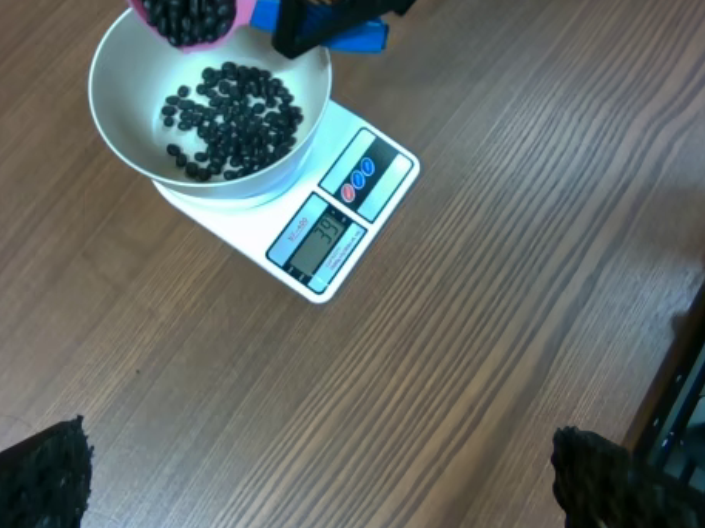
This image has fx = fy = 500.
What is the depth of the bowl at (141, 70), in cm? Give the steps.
Physical span ≈ 16.1 cm
Opposite edges: (90, 93), (316, 125)
Span in pixels = √((316 - 90)² + (125 - 93)²) = 228 px
Distance = focal length × physical span / span in pixels = 500 × 16.1 / 228 = 35.3 cm
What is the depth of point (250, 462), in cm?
38.0
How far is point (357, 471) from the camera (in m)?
0.379
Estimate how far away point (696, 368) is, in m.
0.391
